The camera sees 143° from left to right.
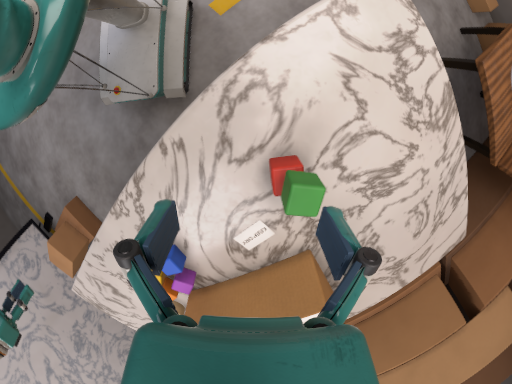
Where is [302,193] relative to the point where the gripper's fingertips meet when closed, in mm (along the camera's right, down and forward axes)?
(77, -15, 179)

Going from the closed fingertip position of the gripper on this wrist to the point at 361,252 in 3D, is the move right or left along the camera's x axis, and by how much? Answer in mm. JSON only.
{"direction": "right", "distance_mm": 58}

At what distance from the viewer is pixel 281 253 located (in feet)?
1.798

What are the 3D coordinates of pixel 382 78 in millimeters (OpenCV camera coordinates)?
(262, -235, 324)

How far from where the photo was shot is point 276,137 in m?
0.390

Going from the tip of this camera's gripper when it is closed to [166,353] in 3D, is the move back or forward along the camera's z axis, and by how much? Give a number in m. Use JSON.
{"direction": "back", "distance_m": 0.098}

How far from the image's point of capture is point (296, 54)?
31.0cm

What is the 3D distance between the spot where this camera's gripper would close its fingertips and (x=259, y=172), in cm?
29.7

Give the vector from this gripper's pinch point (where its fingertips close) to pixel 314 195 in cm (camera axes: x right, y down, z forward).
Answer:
(9.7, -1.2, 18.2)

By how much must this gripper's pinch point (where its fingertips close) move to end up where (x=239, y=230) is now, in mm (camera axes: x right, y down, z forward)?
(-36, 78, 367)

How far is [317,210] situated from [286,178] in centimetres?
7.5

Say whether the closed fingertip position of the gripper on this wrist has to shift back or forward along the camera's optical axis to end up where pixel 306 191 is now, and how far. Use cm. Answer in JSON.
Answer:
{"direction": "forward", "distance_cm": 17.8}

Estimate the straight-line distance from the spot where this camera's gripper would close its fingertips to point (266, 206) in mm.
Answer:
335

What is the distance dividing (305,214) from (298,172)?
7.3 centimetres

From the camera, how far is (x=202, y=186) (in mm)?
439

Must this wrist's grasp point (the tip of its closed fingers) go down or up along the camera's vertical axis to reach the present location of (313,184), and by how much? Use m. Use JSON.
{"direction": "up", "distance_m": 0.029}

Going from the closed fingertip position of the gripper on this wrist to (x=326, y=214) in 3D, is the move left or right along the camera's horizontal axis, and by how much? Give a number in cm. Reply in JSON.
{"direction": "right", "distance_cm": 5.0}

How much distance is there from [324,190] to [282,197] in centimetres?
8.0

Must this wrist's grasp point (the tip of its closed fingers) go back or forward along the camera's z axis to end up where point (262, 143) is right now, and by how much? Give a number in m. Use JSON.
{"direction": "forward", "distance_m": 0.260}

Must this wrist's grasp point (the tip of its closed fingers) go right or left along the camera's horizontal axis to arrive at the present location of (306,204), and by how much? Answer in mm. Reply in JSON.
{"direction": "right", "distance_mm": 86}
